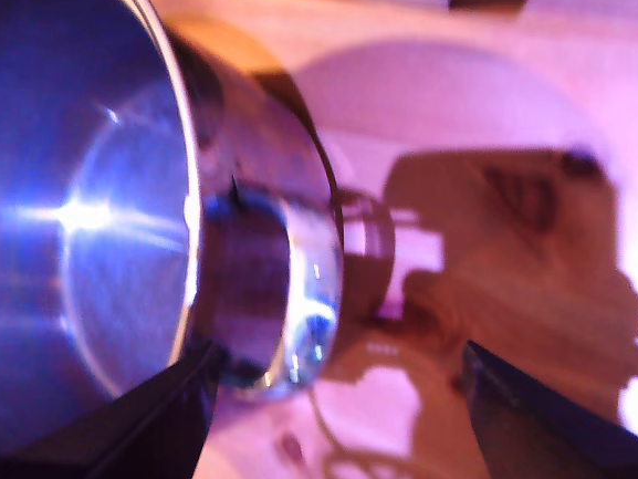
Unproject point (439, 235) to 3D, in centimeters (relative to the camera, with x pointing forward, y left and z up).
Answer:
(23.9, -5.8, 0.2)

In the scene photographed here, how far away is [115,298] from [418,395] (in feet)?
0.67

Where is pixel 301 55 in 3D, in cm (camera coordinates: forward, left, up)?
(27.9, 1.0, 10.1)

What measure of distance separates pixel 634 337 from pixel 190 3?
0.30 m

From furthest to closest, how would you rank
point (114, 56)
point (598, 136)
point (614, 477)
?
1. point (114, 56)
2. point (598, 136)
3. point (614, 477)

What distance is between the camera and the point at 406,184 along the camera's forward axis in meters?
0.25

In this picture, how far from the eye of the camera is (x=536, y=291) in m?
0.22

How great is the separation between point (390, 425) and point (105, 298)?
20.4cm

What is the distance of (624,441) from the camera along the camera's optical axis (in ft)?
0.27

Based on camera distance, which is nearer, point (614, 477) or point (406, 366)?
point (614, 477)

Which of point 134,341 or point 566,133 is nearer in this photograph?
point 566,133

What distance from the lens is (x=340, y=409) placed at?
25.8 centimetres

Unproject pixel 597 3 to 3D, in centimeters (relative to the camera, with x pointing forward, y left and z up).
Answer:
(21.3, -11.8, 10.0)

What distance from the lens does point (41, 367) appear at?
12.31 inches

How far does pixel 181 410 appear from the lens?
0.10 meters

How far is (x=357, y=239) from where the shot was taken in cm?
25.8

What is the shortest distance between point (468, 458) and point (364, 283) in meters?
0.09

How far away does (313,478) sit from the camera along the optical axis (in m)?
0.26

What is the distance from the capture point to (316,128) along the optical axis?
27.2 centimetres

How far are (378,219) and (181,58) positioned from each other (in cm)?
12.7

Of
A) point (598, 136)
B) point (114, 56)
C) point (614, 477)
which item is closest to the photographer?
point (614, 477)

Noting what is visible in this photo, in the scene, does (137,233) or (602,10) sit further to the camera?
(137,233)
